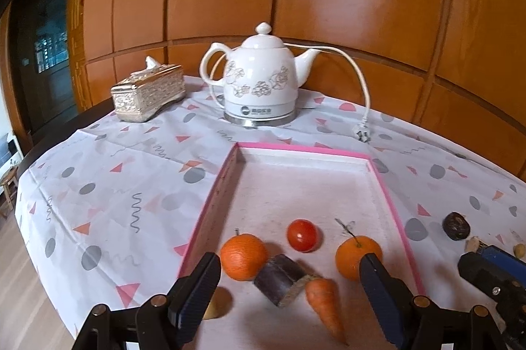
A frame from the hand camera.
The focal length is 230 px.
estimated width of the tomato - 2.8 cm
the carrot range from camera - 15.6 cm
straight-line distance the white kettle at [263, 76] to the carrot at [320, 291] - 34.2 cm
